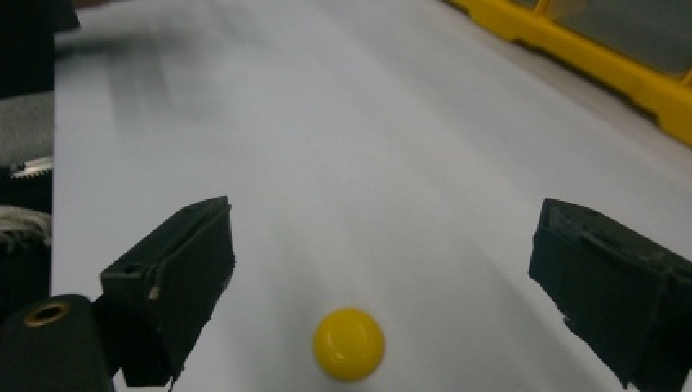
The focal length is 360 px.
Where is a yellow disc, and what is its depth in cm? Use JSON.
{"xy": [350, 338], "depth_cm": 14.4}
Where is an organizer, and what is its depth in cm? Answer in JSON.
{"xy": [621, 38], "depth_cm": 24.9}
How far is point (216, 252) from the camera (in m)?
0.09
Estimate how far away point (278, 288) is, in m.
0.16
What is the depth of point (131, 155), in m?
0.22
